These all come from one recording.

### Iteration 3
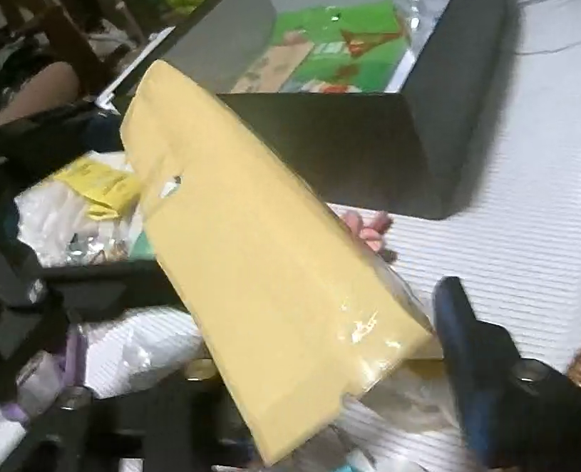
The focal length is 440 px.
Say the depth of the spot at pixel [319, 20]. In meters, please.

0.516 metres.


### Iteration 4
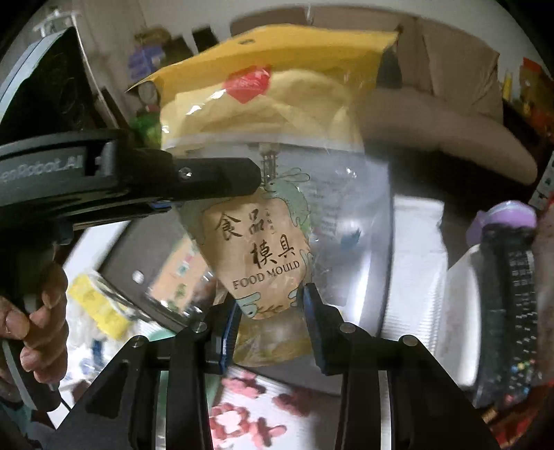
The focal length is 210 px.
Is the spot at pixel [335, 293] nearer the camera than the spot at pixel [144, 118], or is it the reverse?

The spot at pixel [335, 293] sits closer.

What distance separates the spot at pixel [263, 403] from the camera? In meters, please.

Somewhere near 0.196 metres.

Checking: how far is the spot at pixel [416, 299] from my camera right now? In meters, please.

I'd say 0.235 metres.


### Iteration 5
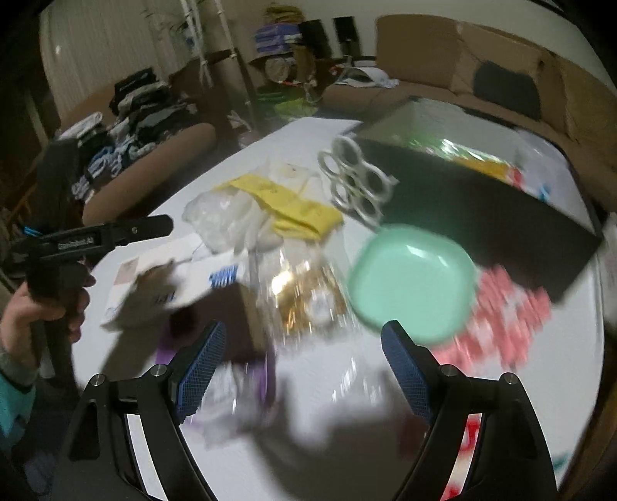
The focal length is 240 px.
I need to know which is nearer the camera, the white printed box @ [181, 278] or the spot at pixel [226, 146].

Closer: the white printed box @ [181, 278]

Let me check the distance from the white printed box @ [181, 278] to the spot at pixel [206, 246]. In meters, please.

Just about 0.055 metres.

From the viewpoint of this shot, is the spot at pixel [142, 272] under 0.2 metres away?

No.

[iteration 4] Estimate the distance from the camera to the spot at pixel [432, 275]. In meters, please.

The spot at pixel [432, 275] sits about 0.243 metres away.

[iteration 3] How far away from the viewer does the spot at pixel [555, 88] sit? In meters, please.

That's 0.310 metres.

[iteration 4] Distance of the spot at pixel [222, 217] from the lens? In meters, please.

The camera is 0.090 metres from the spot at pixel [222, 217].

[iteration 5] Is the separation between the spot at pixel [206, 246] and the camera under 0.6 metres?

Yes.

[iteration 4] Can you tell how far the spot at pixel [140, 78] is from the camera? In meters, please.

I'd estimate 1.186 metres.

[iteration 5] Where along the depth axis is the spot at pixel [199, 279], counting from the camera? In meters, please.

Roughly 0.269 metres.

